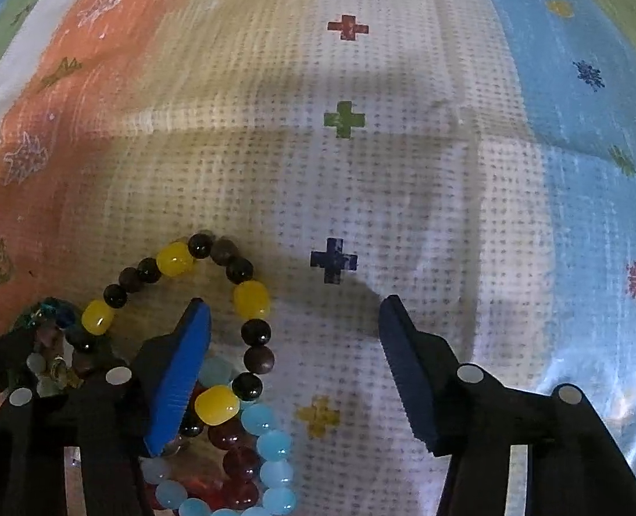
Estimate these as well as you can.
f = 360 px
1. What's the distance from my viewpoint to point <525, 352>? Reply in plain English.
Point <525, 352> lies at roughly 11.3 centimetres from the camera.
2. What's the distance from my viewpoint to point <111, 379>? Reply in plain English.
Point <111, 379> lies at roughly 7.3 centimetres from the camera.
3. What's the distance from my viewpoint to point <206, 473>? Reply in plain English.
Point <206, 473> lies at roughly 11.4 centimetres from the camera.
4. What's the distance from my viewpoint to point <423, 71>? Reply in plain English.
Point <423, 71> lies at roughly 14.0 centimetres from the camera.
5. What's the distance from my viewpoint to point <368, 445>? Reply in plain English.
Point <368, 445> lies at roughly 11.1 centimetres from the camera.
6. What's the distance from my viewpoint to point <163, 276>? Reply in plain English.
Point <163, 276> lies at roughly 13.1 centimetres from the camera.
